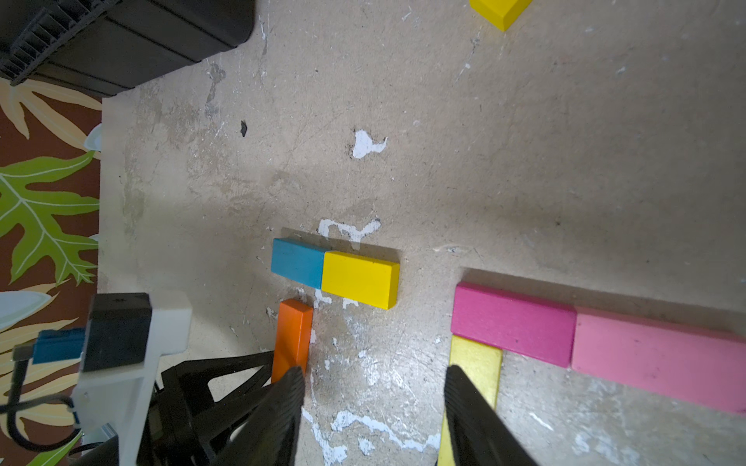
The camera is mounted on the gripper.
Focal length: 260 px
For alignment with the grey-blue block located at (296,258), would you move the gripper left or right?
left
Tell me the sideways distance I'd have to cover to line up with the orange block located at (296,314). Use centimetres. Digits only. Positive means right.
-6.6
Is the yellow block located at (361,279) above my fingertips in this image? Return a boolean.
True
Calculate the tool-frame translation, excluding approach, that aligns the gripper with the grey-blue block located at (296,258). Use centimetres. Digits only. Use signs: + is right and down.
(-6.5, 3.2)
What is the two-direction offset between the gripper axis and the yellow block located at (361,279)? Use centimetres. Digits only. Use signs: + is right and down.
(-0.8, 2.8)
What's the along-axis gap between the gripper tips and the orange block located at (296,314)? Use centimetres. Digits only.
11.3
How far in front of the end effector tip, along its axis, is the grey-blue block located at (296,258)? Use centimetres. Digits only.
12.9
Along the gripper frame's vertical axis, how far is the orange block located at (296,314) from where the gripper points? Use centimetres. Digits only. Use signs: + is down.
7.5
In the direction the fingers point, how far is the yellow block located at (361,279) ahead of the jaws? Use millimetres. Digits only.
97
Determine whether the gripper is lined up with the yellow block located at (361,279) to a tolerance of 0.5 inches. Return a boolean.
False
